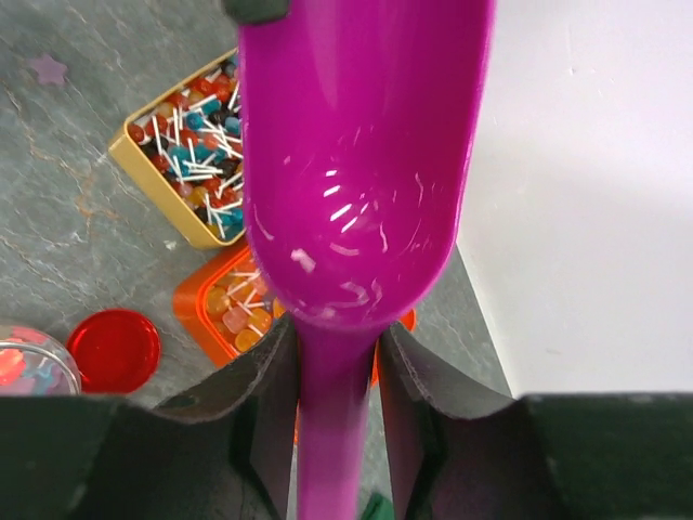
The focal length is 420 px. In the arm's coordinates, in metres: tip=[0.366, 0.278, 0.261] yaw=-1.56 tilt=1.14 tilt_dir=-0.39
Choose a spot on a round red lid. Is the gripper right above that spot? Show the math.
Round red lid: at (114, 346)
Spot straight below the gripper: (141, 318)
Gap right in the image ≈ -0.016 m
Gap up in the image ≈ -0.021 m
Image right, in the arm's axes = (cos(yaw), sin(yaw)) = (cos(-1.56), sin(-1.56)) = (0.011, -1.000)
Image up, in the arm's axes = (-sin(yaw), cos(yaw)) = (1.000, 0.011)
Move = gap right × image right + gap up × image up = -0.016 × (0.011, -1.000) + (-0.021) × (1.000, 0.011) = (-0.021, 0.016) m
New position = tip + move = (0.366, 0.278) + (-0.021, 0.016) = (0.345, 0.294) m
Length of the move = √((-0.021)² + 0.016²) = 0.026 m
Lined up (within 0.02 m)? 0.026 ≥ 0.02, so no
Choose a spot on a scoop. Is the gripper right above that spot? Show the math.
Scoop: at (362, 89)
Spot straight below the gripper: (141, 318)
Gap right in the image ≈ -0.027 m, after correcting for the viewing angle (in raw pixels, the point is right of the landing spot)
Gap up in the image ≈ 0.059 m
Image right, in the arm's axes = (cos(yaw), sin(yaw)) = (cos(-1.56), sin(-1.56)) = (0.011, -1.000)
Image up, in the arm's axes = (-sin(yaw), cos(yaw)) = (1.000, 0.011)
Move = gap right × image right + gap up × image up = -0.027 × (0.011, -1.000) + 0.059 × (1.000, 0.011) = (0.059, 0.028) m
New position = tip + move = (0.366, 0.278) + (0.059, 0.028) = (0.425, 0.306) m
Length of the move = √(0.059² + 0.028²) = 0.065 m
Lined up (within 0.02 m)? 0.065 ≥ 0.02, so no
